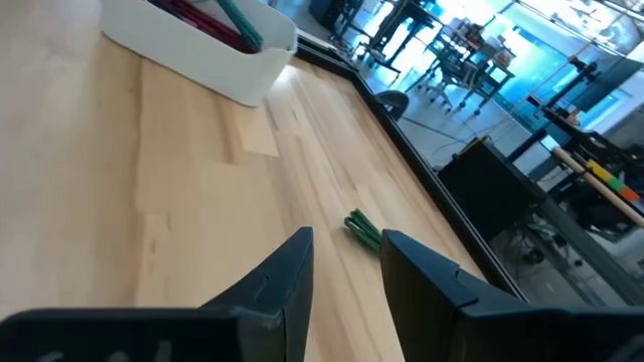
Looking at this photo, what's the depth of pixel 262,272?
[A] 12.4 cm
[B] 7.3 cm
B
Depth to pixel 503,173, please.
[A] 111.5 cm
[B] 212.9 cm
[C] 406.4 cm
B
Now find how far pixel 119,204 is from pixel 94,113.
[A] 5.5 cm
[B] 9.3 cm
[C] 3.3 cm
B
